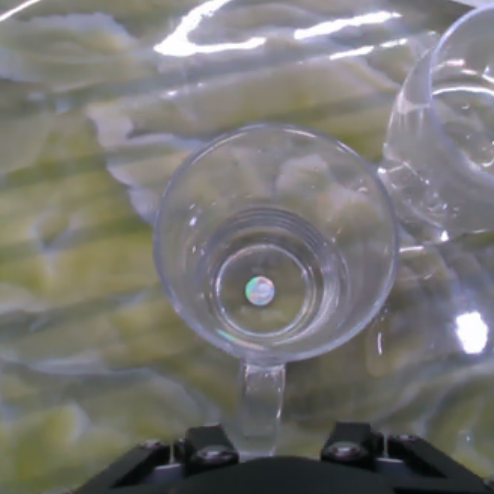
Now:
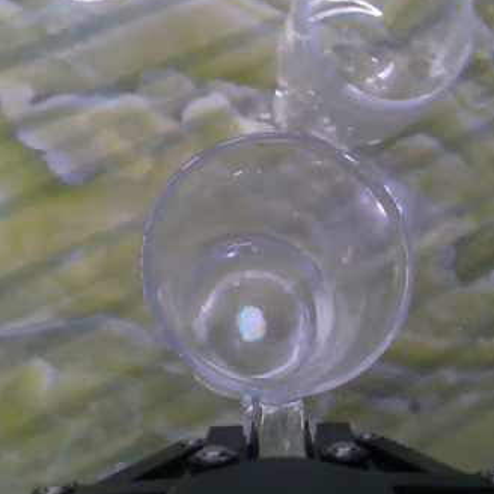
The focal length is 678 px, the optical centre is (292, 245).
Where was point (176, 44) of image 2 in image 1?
[286, 101]
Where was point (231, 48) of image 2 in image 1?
[341, 114]
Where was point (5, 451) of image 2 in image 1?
out of view
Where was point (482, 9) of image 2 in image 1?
out of view
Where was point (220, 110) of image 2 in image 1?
[318, 175]
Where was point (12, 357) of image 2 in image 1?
[47, 396]
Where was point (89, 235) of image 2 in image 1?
[155, 281]
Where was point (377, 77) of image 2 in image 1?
out of view
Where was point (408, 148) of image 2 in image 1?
out of view
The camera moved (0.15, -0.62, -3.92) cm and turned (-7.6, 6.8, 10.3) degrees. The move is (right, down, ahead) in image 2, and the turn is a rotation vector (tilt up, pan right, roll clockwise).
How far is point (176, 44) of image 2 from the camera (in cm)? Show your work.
Match in image 1: (286, 101)
Lens distortion: small
Corrected for the turn = (286, 101) rotated by (7.6, -6.8, -10.3) degrees = (168, 13)
Disparity in y = 13 - 44 = -31 px
Pixels from centre = 13 - 245 = -232 px
Depth = (focal length × move down - pixels from centre × move ahead) / disparity = (678 × (-0.62) - (-232) × (-3.92)) / (-31) = (-420.36 - 909.44) / (-31) = -1329.8 / (-31) = 42.9 cm
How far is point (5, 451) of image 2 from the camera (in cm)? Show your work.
Match in image 1: out of view, so can't triangulate
Estimated depth ≈ 37.7 cm
